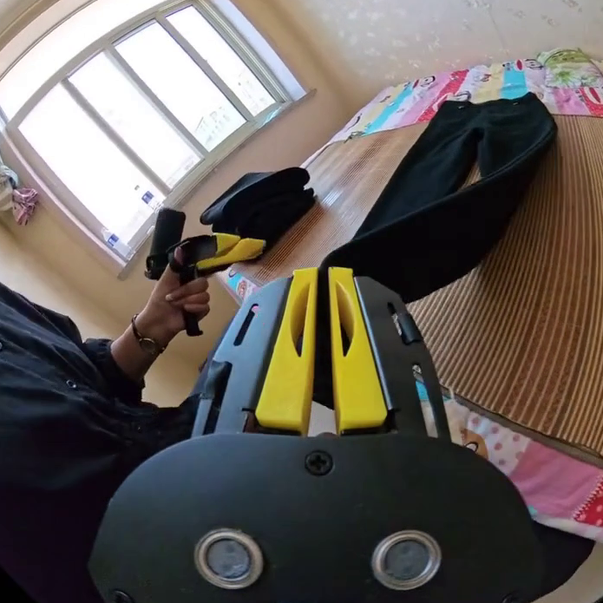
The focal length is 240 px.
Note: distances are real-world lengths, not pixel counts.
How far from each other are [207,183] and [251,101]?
822 mm

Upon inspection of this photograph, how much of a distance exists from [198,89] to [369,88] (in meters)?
1.335

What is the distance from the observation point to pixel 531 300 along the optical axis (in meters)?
0.242

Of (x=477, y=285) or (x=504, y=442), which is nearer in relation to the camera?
(x=504, y=442)

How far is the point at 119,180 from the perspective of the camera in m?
1.252

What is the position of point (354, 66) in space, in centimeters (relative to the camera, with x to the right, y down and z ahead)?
(38.1, -177.2, 124.9)

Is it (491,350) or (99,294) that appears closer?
(491,350)

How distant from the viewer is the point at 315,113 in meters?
1.575

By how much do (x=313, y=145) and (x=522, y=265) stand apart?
1.880 meters

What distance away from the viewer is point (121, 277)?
1372 mm

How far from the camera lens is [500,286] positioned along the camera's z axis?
11.14 inches

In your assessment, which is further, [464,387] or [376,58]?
[376,58]

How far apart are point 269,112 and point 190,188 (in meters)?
0.911

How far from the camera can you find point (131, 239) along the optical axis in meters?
1.417

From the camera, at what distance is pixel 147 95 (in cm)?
109.7

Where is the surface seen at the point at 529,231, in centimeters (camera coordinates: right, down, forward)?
(38.1, -10.6, 27.9)

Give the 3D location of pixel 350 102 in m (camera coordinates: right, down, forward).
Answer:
(0.405, -1.676, 1.582)

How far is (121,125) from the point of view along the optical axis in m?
1.116

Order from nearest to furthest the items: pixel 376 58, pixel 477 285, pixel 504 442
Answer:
pixel 504 442 → pixel 477 285 → pixel 376 58

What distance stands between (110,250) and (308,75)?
2.005 meters

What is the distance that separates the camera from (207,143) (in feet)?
4.882

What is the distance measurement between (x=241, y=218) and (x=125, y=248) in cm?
118.7

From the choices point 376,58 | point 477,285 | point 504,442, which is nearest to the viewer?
point 504,442
